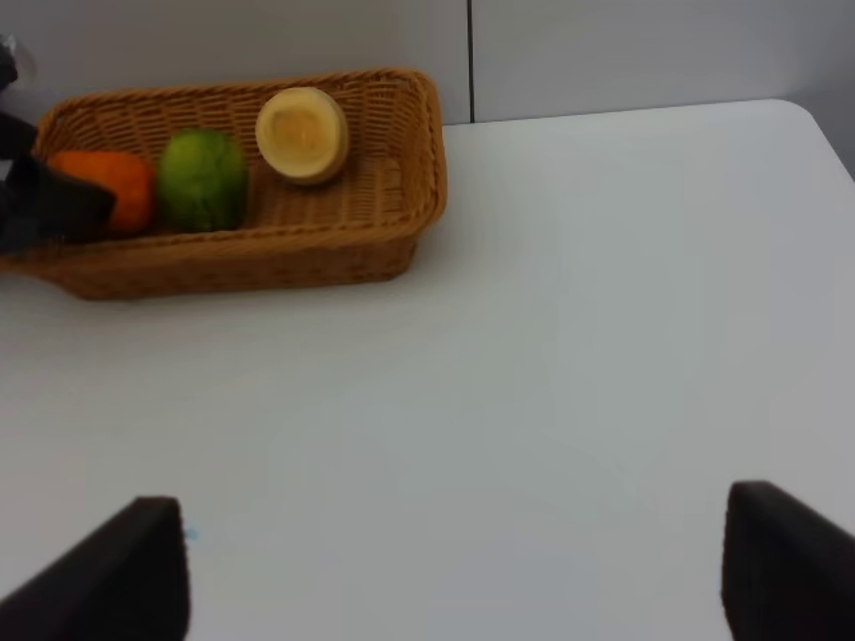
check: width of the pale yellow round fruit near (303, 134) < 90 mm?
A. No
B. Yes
B
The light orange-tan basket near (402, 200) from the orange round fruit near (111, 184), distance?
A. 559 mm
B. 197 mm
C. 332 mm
B
